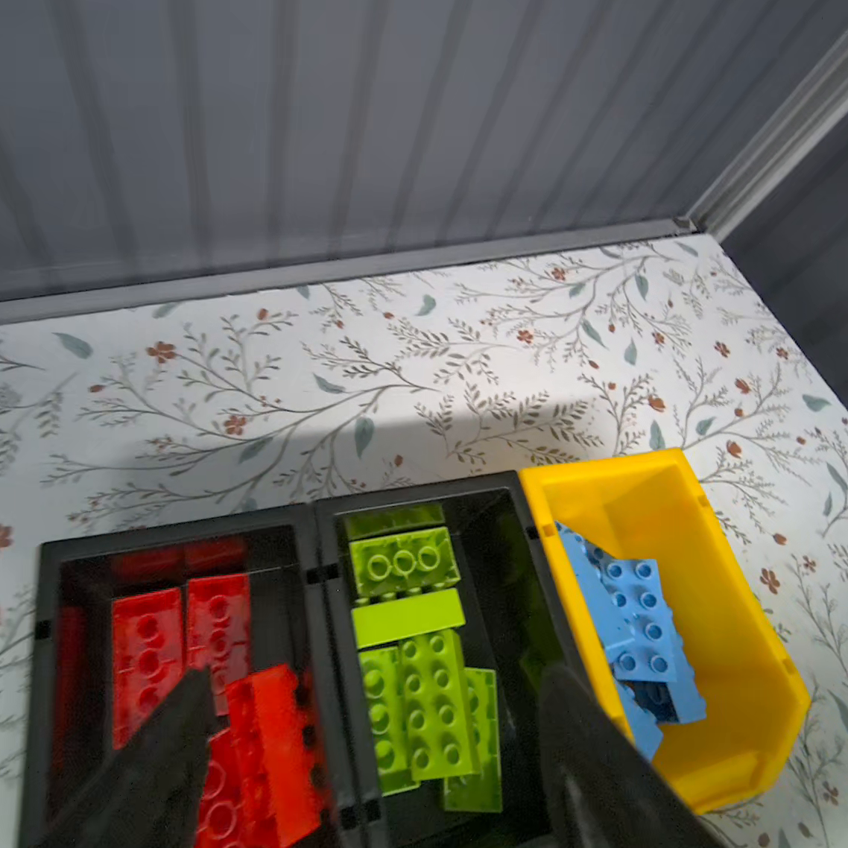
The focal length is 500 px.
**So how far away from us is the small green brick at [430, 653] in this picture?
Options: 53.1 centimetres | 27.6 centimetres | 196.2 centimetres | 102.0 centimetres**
27.6 centimetres

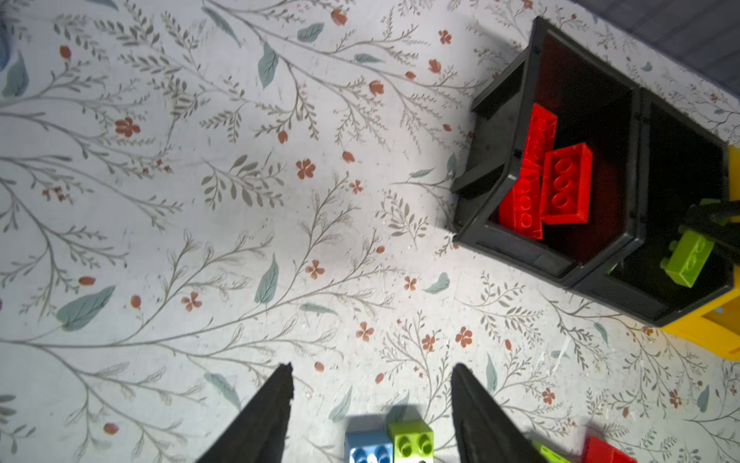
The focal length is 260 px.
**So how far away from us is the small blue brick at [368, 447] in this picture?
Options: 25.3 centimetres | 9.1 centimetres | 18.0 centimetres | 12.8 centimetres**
18.0 centimetres

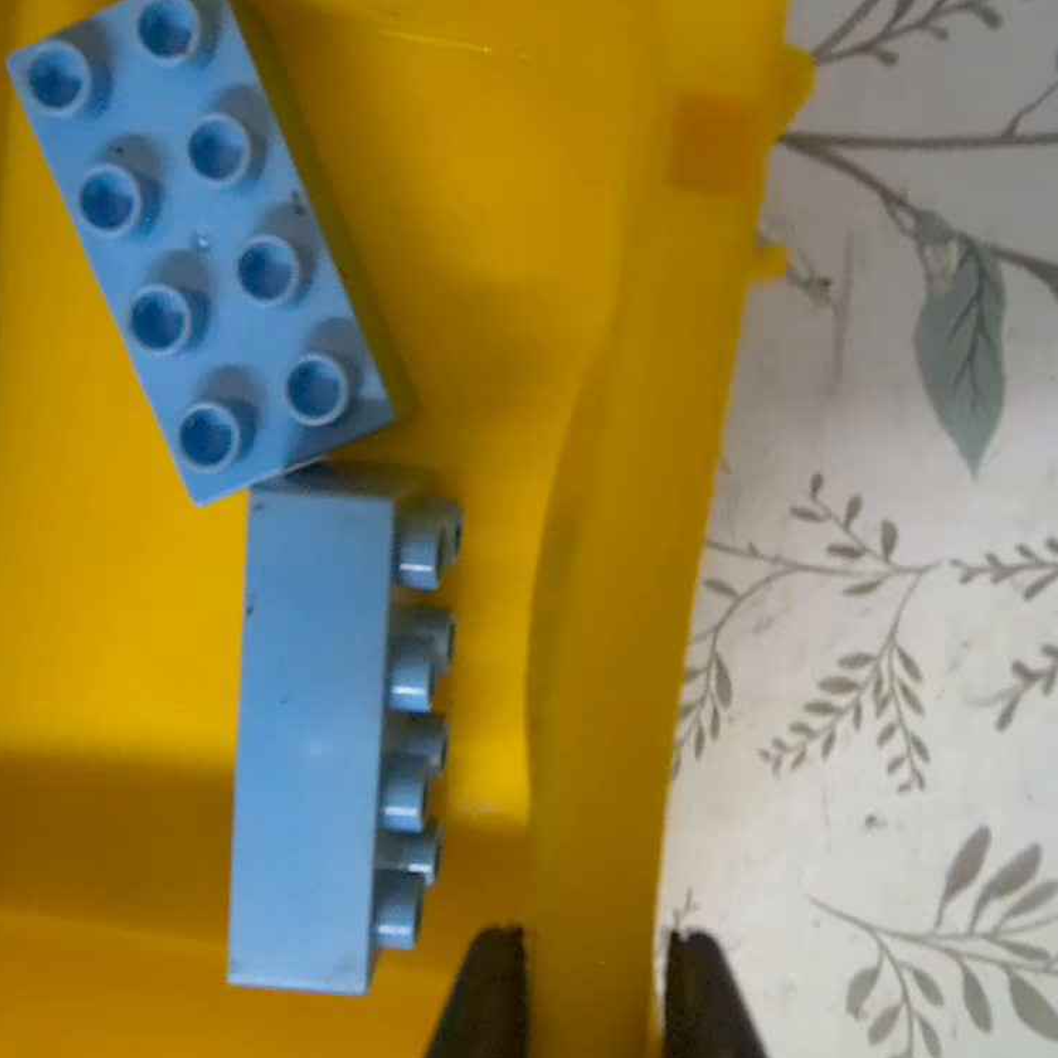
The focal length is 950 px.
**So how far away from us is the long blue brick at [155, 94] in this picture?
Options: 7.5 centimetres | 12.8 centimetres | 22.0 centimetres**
12.8 centimetres

